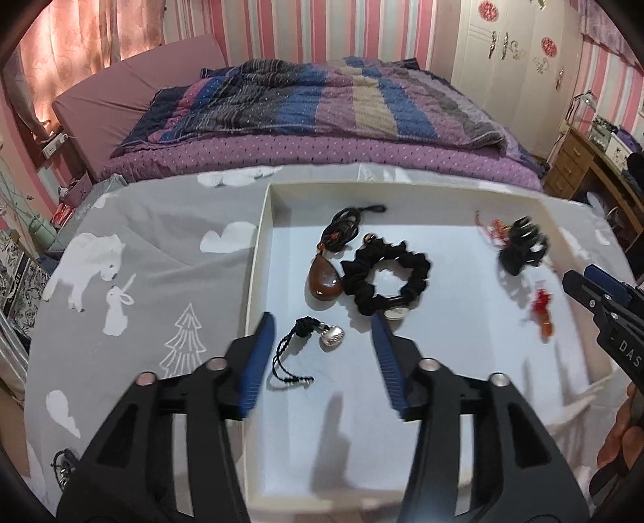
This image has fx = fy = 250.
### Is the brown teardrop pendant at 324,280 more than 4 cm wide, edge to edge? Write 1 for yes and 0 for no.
0

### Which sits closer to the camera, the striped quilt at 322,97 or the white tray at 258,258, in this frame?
the white tray

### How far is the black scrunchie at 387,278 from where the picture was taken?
193 mm

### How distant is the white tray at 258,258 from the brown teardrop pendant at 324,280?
50 mm

